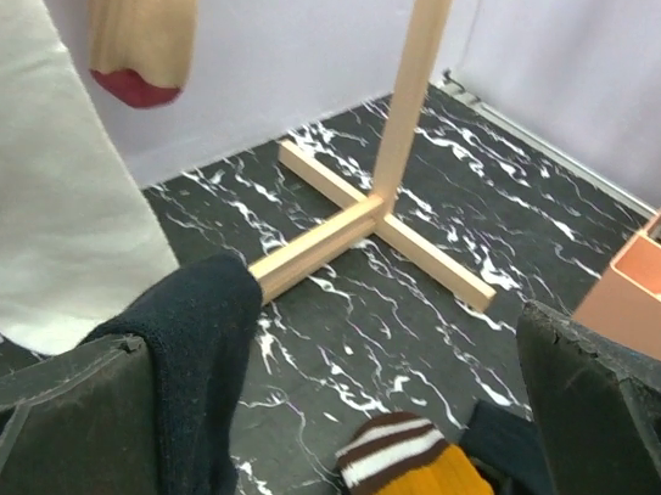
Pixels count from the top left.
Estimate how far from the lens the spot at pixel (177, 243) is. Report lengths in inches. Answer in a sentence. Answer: The z-distance from the camera to the spot at pixel (177, 243) is 18.9 in.
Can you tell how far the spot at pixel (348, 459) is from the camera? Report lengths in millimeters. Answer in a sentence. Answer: The depth of the spot at pixel (348, 459) is 333 mm.
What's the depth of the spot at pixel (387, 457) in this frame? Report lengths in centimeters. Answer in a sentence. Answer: The distance between the lens and the spot at pixel (387, 457) is 32.8 cm.
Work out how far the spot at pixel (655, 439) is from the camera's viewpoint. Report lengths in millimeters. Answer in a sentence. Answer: From the viewpoint of this photo, the spot at pixel (655, 439) is 76 mm away.
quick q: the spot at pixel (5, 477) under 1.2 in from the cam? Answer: no
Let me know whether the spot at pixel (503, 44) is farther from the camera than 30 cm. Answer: yes
